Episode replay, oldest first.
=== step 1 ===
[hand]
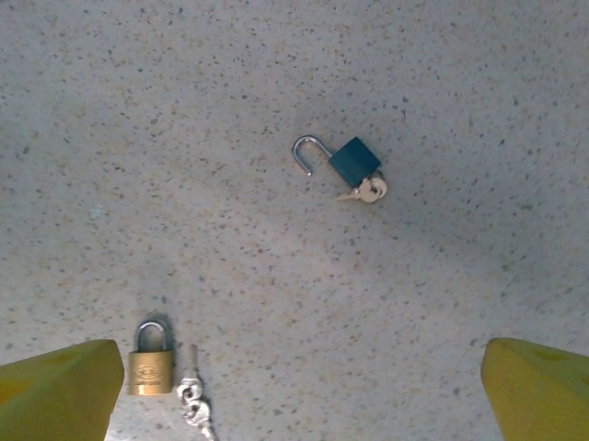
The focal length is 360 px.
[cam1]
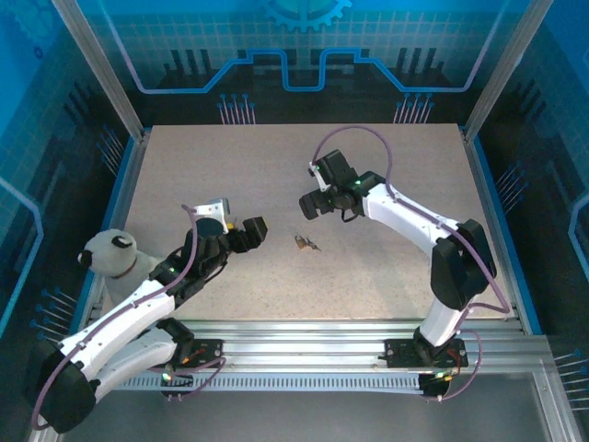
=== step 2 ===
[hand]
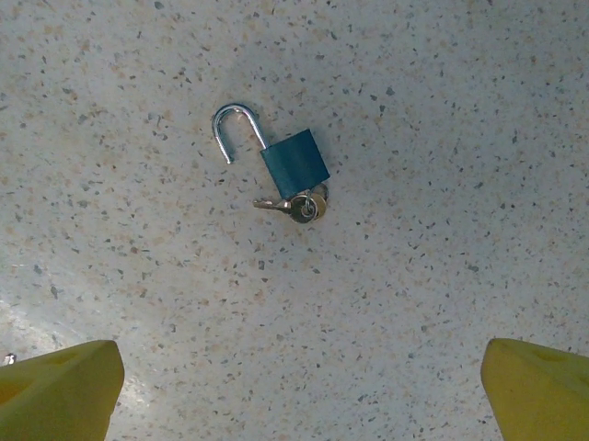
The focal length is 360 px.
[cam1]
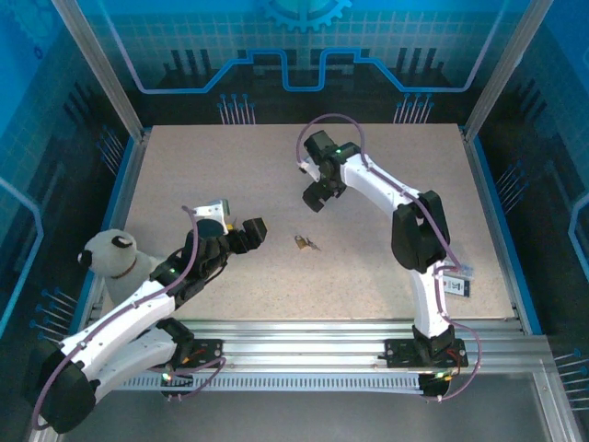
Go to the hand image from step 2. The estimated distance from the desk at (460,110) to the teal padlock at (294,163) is 9.5 cm.
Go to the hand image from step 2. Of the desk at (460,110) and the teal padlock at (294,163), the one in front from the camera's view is the teal padlock.
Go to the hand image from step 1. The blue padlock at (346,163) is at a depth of 23.0 cm.
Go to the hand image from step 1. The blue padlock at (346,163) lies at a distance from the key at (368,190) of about 2.2 cm.
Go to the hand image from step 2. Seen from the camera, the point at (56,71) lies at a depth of 14.5 cm.
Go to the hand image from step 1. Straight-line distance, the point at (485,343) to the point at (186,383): 18.7 cm.
